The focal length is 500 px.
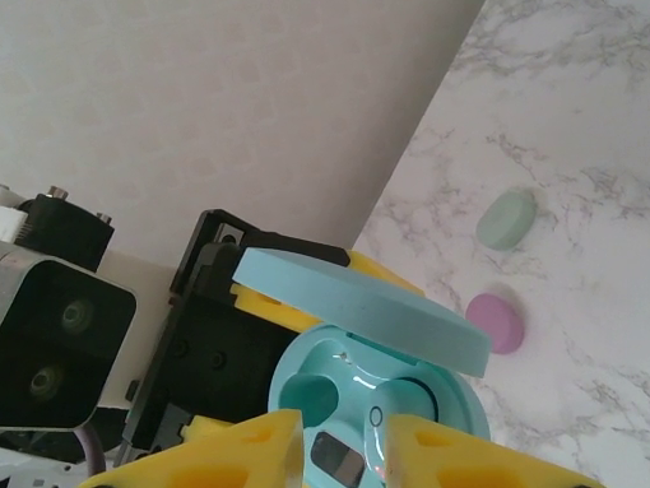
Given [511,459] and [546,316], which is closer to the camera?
[511,459]

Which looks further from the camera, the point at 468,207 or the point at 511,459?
the point at 468,207

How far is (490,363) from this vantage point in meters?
0.466

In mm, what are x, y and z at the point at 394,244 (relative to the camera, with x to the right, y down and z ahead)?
(91, 0, 648)

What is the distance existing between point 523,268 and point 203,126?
423 millimetres

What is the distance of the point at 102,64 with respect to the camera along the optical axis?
1.870 feet

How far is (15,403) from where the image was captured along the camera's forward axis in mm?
122

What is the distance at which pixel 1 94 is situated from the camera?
1.779 feet

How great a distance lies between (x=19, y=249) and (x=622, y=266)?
41.2 centimetres

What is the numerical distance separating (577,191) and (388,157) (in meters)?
0.360

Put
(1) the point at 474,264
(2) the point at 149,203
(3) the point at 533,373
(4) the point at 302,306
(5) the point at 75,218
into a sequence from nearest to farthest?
(4) the point at 302,306 → (5) the point at 75,218 → (3) the point at 533,373 → (1) the point at 474,264 → (2) the point at 149,203

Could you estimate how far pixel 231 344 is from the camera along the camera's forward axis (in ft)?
0.566

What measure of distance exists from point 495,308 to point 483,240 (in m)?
0.075

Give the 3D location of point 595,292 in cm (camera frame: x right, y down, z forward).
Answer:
(22.4, 4.0, 40.1)

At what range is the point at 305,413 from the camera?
0.425 feet

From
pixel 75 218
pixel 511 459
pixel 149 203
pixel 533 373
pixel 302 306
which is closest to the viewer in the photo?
pixel 511 459

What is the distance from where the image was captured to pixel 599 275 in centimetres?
40.4

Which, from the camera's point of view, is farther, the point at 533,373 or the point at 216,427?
the point at 533,373

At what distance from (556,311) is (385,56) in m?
0.447

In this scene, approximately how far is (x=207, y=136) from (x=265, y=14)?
17.1 cm

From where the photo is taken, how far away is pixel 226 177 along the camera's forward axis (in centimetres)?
67.9

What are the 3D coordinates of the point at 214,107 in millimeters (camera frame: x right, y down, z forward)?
(-140, -174, 639)

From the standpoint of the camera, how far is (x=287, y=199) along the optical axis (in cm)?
72.8
